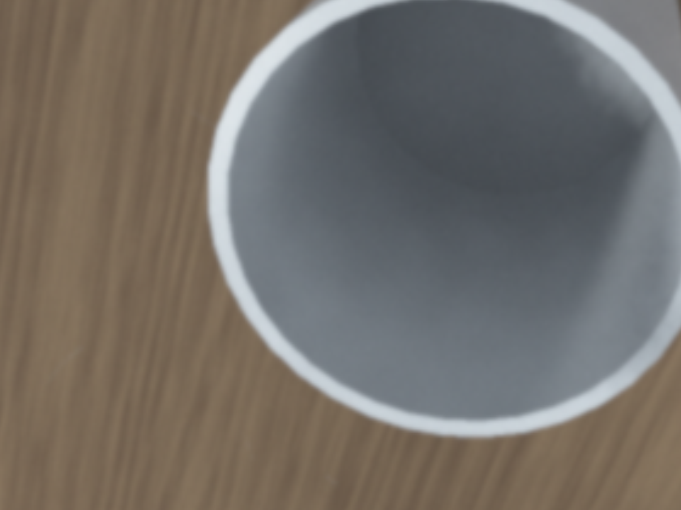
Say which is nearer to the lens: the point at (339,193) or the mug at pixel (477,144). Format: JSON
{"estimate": "point at (339,193)"}
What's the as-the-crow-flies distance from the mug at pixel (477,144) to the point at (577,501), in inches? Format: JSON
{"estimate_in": 4.3}
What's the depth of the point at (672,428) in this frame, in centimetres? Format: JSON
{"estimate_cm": 29.3}
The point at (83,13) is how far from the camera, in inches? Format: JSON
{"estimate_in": 11.0}
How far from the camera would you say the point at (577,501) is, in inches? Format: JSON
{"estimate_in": 12.2}
